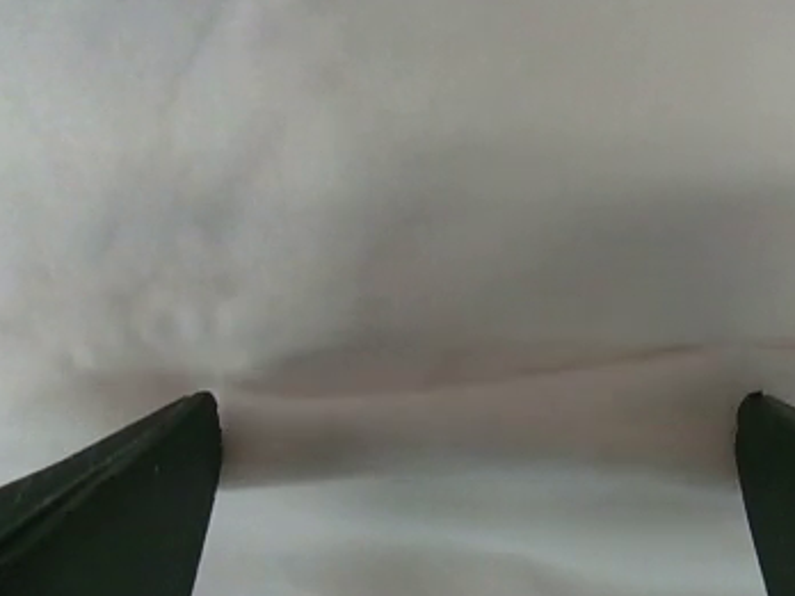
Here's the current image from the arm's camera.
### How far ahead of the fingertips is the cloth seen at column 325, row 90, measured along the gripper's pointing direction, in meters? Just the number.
0.041

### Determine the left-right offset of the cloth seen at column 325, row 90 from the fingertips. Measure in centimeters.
2.5 to the left

